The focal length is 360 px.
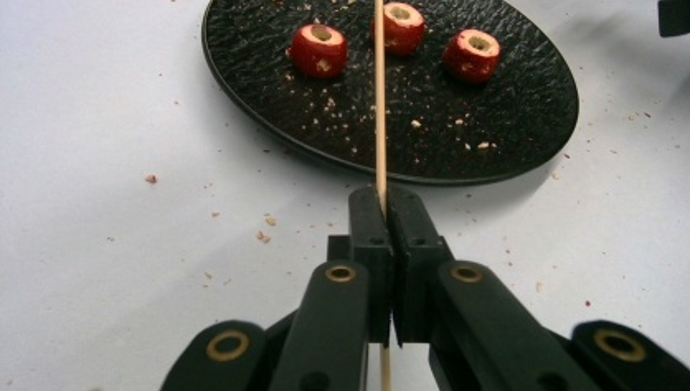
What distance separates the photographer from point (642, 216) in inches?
7.18

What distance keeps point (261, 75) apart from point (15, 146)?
0.108 m

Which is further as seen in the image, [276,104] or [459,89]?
[459,89]

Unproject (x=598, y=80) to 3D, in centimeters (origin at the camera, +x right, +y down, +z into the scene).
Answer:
(18.0, -8.2, 25.4)

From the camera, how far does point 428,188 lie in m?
0.171

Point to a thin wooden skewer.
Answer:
(382, 98)

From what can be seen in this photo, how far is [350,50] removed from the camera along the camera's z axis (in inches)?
8.29

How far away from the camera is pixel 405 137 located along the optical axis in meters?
0.170

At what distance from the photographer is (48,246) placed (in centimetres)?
12.7

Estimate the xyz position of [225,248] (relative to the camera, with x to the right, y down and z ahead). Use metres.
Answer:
(-0.046, 0.020, 0.137)

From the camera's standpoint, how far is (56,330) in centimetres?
11.3

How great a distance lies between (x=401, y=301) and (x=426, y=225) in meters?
0.018

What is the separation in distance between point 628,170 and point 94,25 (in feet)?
1.026

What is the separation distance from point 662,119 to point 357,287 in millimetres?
277

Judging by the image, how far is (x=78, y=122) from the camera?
16.1cm

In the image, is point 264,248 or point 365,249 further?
point 264,248

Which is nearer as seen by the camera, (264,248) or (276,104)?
(264,248)

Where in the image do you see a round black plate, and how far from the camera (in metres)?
[529, 122], 0.186 metres

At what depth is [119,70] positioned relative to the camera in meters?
0.184
